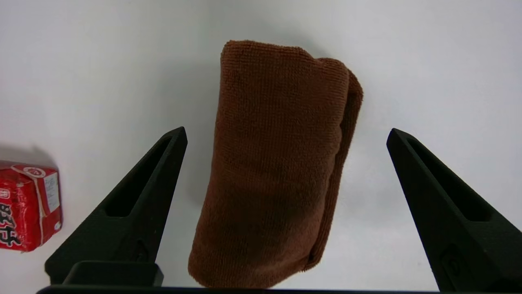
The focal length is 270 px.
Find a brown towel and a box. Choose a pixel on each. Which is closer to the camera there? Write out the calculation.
Brown towel: at (290, 94), depth: about 11.4 cm
Box: at (29, 186), depth: about 16.4 cm
Compare the depths: 11.4 < 16.4
Answer: brown towel
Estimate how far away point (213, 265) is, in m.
0.132
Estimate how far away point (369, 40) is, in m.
0.166
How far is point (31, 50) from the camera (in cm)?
17.3
